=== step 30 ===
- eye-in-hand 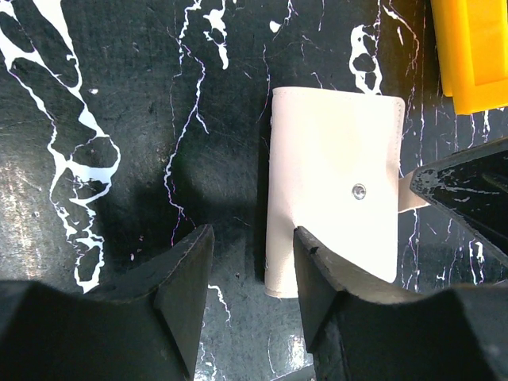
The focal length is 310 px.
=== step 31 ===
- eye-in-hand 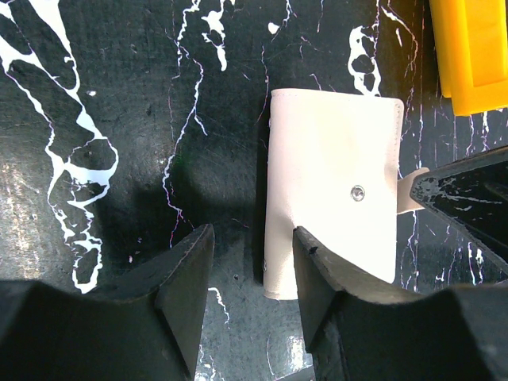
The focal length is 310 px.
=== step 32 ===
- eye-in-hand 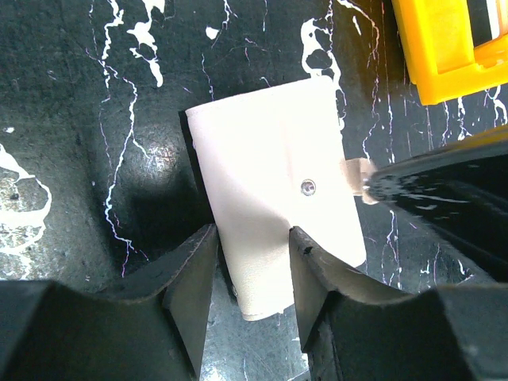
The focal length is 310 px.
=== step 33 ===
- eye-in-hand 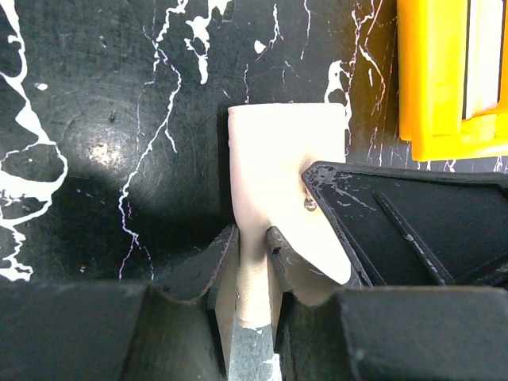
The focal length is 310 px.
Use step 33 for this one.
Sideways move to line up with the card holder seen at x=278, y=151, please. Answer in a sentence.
The horizontal offset in the image from the tool tip to the card holder seen at x=278, y=151 is 1.2 cm right.
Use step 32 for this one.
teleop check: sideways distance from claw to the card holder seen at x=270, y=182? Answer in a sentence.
Relative to the jaws, the side-to-side position of the card holder seen at x=270, y=182 is 0.9 cm right.
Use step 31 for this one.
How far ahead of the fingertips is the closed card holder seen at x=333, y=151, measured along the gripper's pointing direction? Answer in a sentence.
The remaining forward travel before the fingers are even with the closed card holder seen at x=333, y=151 is 3.6 cm.
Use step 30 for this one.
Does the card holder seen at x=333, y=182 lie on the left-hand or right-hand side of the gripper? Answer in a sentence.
The lateral correction needed for the card holder seen at x=333, y=182 is to the right.
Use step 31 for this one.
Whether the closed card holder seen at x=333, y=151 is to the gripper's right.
Yes.
